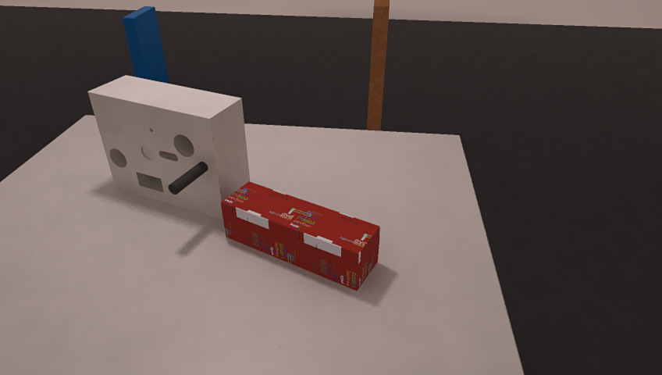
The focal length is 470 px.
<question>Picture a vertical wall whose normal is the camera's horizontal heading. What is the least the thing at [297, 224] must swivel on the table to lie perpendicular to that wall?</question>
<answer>~61°</answer>
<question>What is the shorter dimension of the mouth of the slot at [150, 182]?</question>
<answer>~2.5 cm</answer>
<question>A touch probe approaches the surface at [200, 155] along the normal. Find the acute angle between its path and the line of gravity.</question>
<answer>~90°</answer>
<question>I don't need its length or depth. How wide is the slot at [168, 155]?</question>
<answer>~1.2 cm</answer>
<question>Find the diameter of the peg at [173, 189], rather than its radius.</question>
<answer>~1.5 cm</answer>
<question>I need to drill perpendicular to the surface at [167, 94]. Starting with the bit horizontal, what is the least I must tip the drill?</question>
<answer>~90°</answer>
